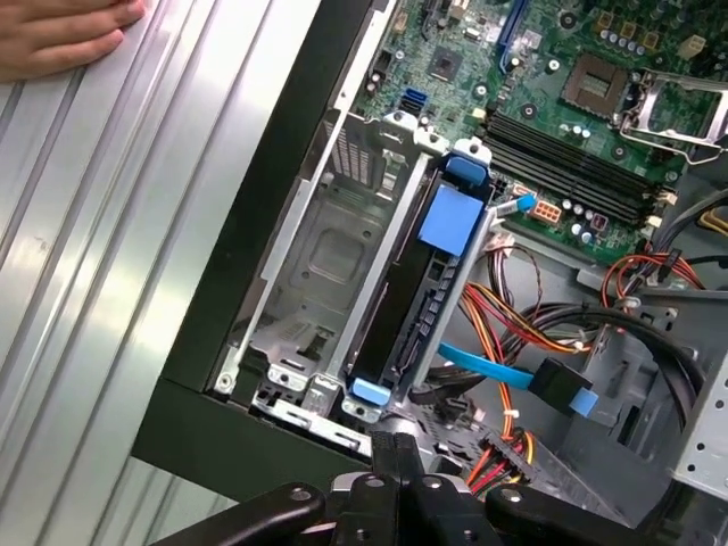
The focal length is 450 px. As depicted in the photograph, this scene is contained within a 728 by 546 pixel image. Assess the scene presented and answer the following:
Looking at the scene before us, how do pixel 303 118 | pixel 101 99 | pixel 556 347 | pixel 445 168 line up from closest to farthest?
pixel 303 118 < pixel 445 168 < pixel 556 347 < pixel 101 99

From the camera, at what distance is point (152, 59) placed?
0.35 metres

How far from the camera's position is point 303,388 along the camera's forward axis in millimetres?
196

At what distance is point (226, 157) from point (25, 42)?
0.506ft

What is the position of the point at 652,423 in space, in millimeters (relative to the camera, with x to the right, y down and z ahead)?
(206, 104, 319)

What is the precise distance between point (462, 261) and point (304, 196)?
0.08 m

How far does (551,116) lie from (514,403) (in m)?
0.22

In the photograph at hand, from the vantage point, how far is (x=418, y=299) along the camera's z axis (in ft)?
0.66

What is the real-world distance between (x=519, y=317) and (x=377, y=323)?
11.8 cm

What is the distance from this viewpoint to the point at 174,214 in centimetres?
35.4

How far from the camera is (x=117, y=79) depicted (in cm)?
35.0

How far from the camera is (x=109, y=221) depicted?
353mm

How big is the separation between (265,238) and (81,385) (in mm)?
275

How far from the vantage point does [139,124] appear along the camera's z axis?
351mm

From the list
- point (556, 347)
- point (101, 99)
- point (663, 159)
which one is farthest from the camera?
point (101, 99)

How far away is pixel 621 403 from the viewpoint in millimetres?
292

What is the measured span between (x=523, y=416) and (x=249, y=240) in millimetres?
272

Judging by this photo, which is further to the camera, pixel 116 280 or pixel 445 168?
pixel 116 280

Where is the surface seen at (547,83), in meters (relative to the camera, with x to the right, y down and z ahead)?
(0.137, -0.146, 0.333)

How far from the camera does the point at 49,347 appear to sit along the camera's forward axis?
353mm

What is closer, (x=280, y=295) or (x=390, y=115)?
(x=390, y=115)

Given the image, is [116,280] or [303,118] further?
[116,280]

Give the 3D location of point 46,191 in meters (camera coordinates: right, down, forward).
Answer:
(-0.250, -0.069, 0.350)
